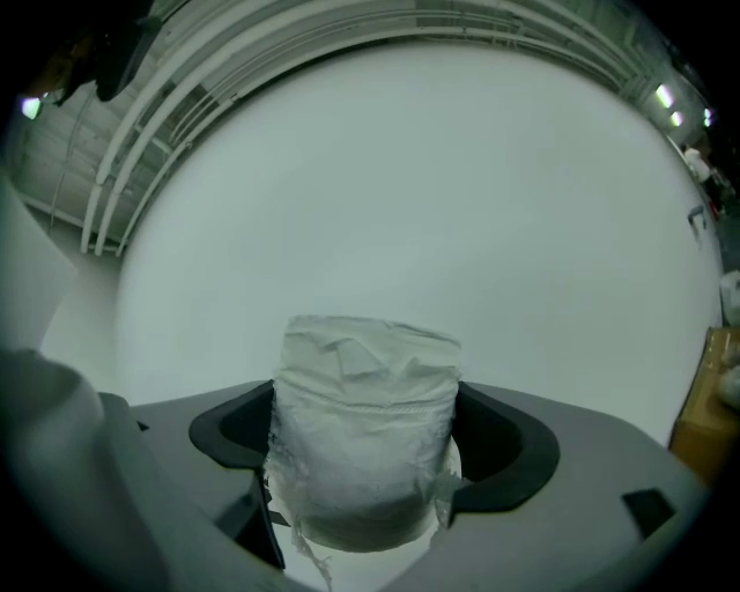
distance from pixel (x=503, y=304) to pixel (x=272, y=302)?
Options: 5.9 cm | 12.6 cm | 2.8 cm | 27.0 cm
27.0 cm
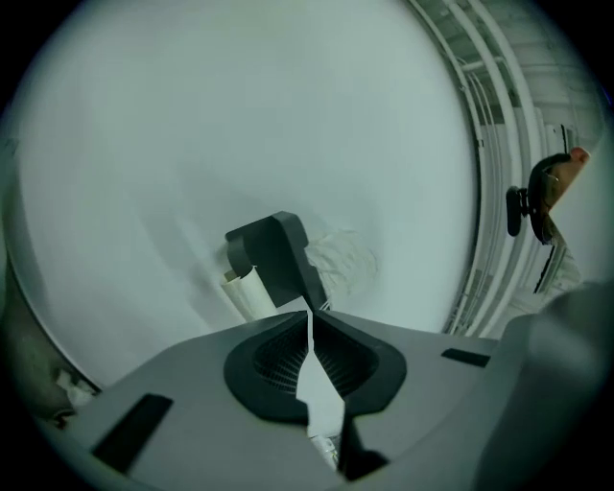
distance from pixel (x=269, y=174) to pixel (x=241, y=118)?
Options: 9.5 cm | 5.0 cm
9.5 cm
